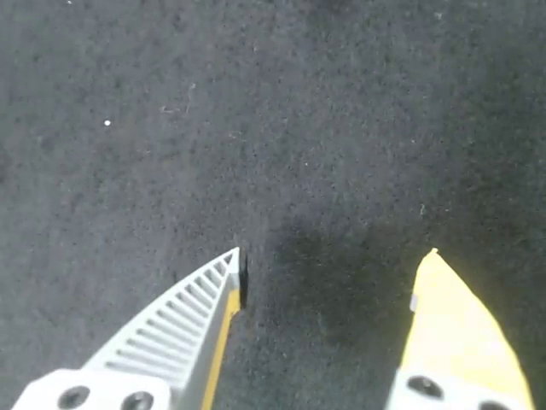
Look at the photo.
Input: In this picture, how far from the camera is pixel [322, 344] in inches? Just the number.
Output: 5.8
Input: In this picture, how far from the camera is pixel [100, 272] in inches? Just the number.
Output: 6.0
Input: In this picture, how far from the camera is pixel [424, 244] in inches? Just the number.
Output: 5.7
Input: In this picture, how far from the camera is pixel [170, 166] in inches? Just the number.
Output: 5.9
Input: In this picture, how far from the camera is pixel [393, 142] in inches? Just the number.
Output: 5.8
